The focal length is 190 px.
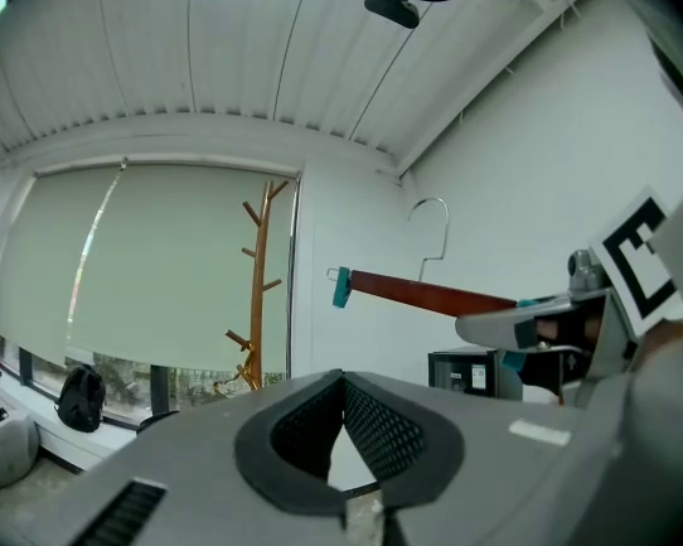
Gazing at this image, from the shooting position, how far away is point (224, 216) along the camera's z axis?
1.320m

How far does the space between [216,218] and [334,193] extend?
0.964 m

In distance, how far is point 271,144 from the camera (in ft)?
4.611

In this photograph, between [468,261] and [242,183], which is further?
[242,183]

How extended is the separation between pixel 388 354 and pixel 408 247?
909 mm

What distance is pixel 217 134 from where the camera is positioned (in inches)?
48.17

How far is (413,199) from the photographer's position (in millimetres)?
1683

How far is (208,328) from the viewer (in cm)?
106.2

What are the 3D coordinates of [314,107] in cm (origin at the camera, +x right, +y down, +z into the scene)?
(-21.8, -140.3, 131.4)

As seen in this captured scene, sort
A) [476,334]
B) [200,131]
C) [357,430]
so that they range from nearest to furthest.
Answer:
1. [357,430]
2. [476,334]
3. [200,131]

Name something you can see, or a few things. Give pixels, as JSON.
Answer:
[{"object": "teal clip", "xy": [342, 285]}]

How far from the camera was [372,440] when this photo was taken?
7.1cm

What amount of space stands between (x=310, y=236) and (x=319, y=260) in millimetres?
184

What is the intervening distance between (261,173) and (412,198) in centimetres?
142.3

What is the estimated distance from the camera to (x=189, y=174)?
4.230 ft

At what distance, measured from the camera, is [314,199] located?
55.09 inches

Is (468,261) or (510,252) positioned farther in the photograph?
(468,261)

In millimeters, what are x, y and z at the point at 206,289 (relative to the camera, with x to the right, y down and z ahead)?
(-924, 109, 1128)
